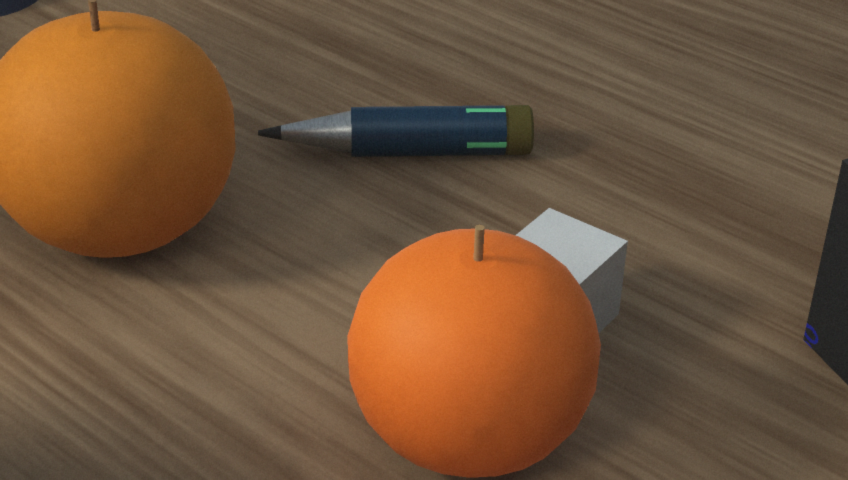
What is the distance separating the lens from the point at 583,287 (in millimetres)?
448

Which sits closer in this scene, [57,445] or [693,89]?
[57,445]

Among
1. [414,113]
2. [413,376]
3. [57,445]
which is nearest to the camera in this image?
[413,376]

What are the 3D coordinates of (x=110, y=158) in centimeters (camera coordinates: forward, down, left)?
(45.1, -2.5, 9.5)

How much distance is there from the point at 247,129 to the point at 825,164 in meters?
0.217

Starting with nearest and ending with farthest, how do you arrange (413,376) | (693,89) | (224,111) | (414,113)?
(413,376) < (224,111) < (414,113) < (693,89)

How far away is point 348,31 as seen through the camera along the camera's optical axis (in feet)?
2.073

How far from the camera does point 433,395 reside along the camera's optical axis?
382 millimetres

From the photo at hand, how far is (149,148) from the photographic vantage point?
0.455 meters

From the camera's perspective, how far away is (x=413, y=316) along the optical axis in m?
0.386

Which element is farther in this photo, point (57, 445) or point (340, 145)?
point (340, 145)

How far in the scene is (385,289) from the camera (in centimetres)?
39.7

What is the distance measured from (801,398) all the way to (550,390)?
0.337ft

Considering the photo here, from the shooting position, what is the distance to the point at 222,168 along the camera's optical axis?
48.2 centimetres

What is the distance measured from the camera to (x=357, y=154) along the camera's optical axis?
1.792 ft

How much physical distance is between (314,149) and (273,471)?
0.168 m

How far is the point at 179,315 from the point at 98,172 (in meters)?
0.054

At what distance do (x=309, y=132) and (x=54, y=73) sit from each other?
11.4 cm

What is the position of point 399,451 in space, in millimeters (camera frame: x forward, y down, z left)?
(404, 57, 7)

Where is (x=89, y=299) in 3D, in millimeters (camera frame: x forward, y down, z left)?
(481, 19, 108)

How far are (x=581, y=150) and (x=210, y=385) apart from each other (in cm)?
18.3

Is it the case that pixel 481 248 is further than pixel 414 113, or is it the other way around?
pixel 414 113

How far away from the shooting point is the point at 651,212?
527mm
